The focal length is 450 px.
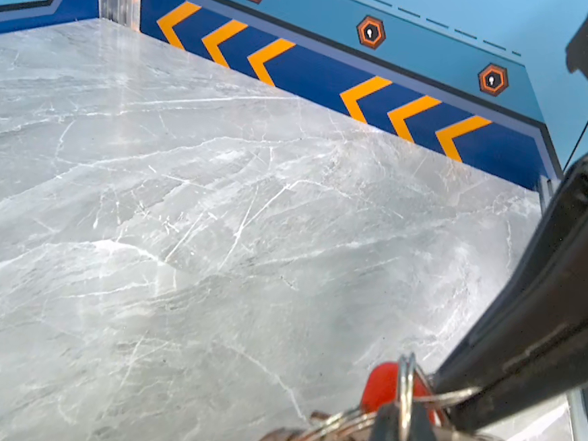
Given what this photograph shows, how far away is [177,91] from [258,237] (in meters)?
0.275

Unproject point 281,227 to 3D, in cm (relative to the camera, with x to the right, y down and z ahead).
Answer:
(-0.7, 0.5, 43.4)

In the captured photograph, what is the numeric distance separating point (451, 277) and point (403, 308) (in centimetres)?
7.1

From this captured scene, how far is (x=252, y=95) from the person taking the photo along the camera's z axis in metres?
0.643

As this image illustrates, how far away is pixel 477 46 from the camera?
596 millimetres

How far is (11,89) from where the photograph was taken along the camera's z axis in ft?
1.757

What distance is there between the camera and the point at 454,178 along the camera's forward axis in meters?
0.570

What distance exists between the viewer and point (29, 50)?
61.3 centimetres

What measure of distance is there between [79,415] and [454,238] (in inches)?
13.46

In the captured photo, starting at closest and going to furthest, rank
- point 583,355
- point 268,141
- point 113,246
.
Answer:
point 583,355 < point 113,246 < point 268,141

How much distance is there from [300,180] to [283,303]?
0.549 ft

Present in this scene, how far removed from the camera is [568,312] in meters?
0.082

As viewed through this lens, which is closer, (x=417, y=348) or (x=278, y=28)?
(x=417, y=348)

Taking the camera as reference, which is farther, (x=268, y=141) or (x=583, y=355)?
(x=268, y=141)

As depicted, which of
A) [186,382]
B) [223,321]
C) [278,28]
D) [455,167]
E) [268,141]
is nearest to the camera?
[186,382]

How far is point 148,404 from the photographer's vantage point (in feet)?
0.970

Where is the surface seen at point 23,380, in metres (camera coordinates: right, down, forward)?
(-0.139, 0.079, 0.299)

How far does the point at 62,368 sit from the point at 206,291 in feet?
0.303

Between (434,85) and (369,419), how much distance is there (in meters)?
0.629

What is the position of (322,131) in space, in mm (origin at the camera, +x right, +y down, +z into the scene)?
(41, -112, 601)

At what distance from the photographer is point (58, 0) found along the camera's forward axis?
2.394 feet

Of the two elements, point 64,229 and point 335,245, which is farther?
point 335,245

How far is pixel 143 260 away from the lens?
37.8 centimetres
